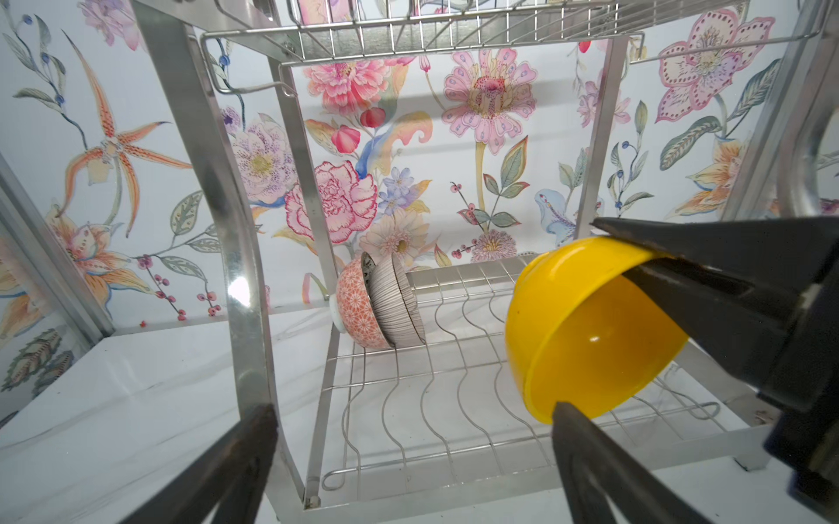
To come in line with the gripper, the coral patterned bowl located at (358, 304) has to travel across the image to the right.
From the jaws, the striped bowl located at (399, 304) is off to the left as seen in the photo.
